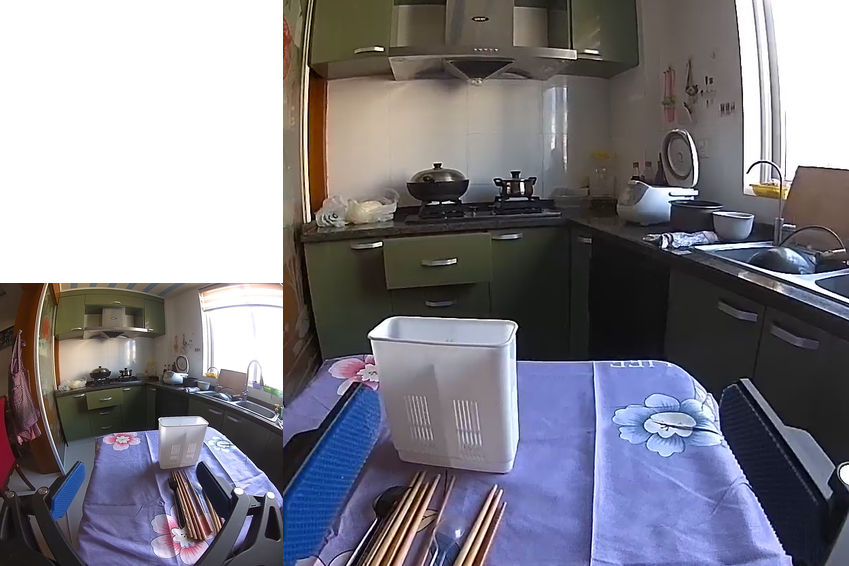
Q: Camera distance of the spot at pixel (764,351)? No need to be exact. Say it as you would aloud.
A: eighty-three centimetres
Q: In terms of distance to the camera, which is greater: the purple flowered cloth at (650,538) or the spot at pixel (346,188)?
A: the spot at pixel (346,188)
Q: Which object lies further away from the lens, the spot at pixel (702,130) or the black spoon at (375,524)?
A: the spot at pixel (702,130)
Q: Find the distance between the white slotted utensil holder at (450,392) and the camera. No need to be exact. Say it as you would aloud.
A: thirty-eight centimetres
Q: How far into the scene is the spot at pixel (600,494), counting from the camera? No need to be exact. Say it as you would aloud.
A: thirty-eight centimetres
